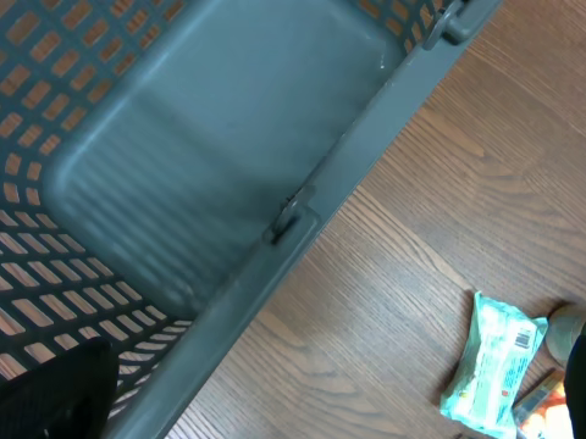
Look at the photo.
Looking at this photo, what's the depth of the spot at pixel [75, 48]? 353 mm
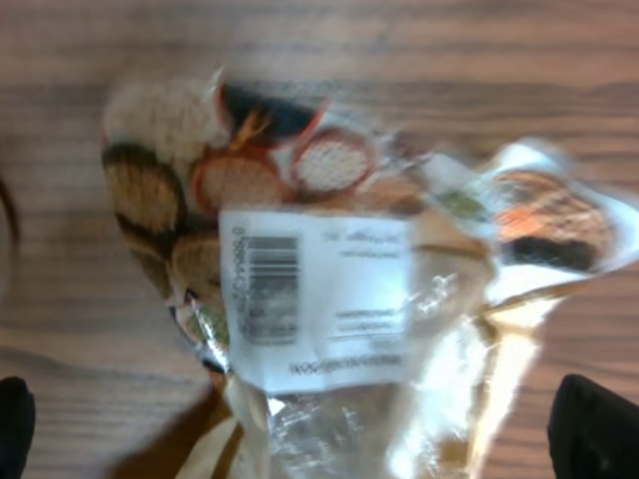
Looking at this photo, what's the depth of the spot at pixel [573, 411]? 87 mm
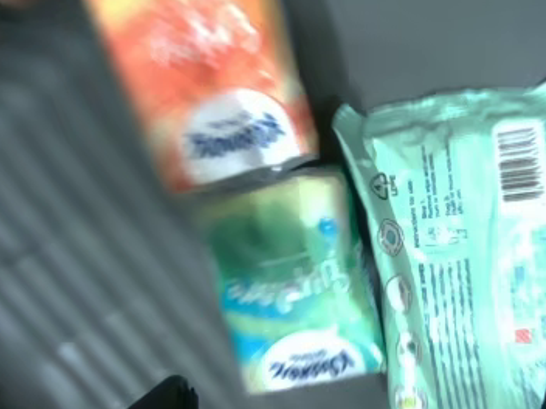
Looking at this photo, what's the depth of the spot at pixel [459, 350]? 163 mm
